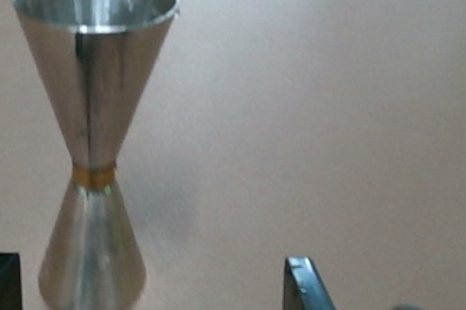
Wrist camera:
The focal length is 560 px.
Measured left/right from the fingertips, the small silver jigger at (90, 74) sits 16 millimetres left.
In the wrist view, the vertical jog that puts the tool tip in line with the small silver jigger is 65 millimetres up.
